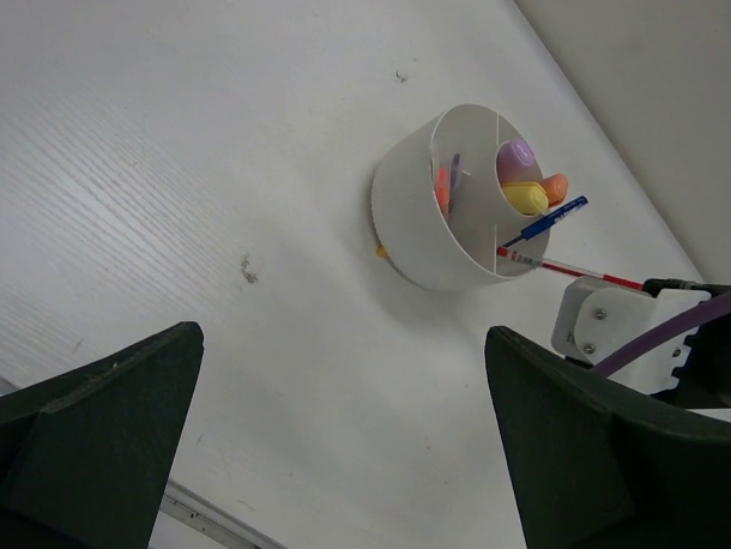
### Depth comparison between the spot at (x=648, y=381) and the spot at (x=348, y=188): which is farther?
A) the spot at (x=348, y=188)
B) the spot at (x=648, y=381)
A) the spot at (x=348, y=188)

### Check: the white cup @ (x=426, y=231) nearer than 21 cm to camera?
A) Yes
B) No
B) No

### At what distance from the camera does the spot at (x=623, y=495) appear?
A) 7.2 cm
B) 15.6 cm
A) 7.2 cm

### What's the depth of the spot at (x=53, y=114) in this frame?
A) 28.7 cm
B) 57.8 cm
A) 28.7 cm

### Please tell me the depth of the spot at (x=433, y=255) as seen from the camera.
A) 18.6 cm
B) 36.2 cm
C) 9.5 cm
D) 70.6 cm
B) 36.2 cm

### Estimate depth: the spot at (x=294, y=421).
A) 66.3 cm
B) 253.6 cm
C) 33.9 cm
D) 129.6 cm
C) 33.9 cm

